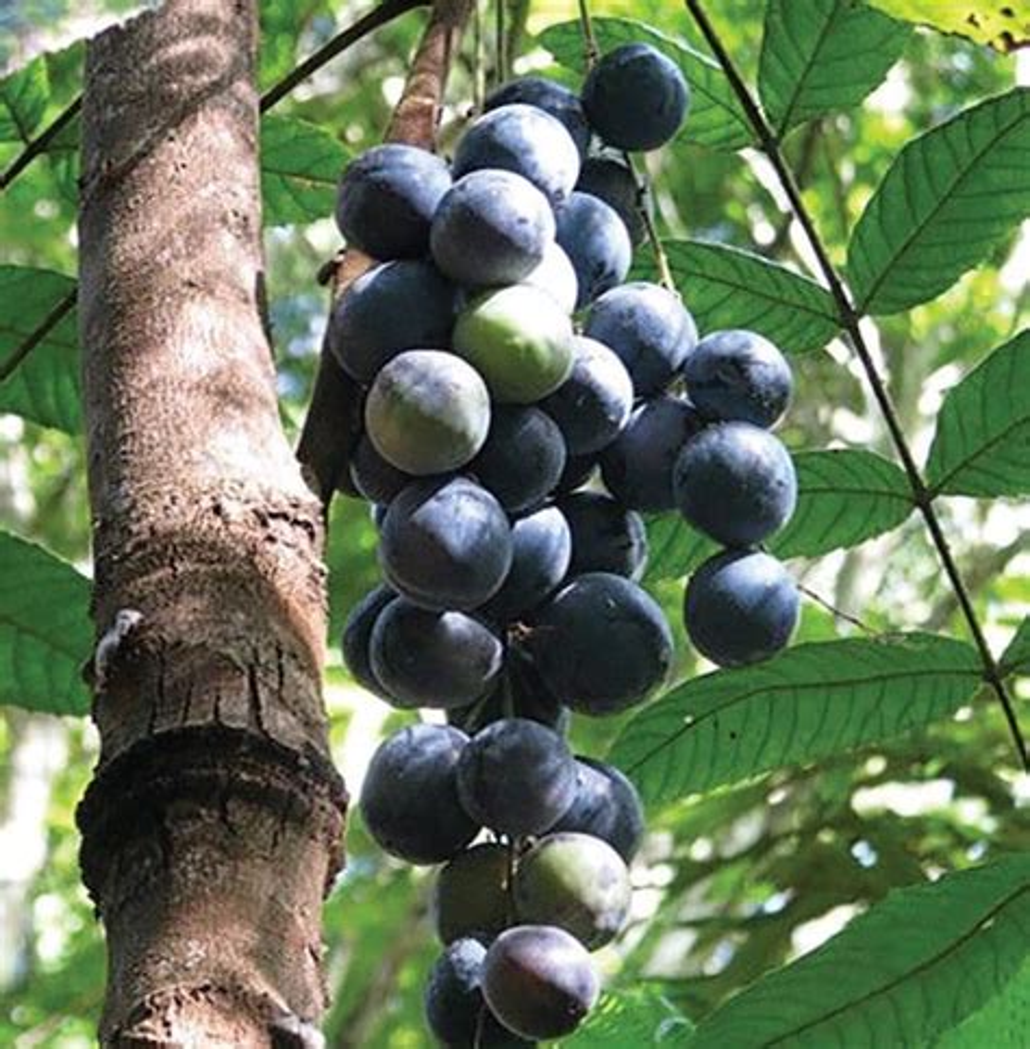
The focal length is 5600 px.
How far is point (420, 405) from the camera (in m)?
1.659
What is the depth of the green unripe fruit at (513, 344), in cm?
168.3
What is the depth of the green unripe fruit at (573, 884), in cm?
167.1
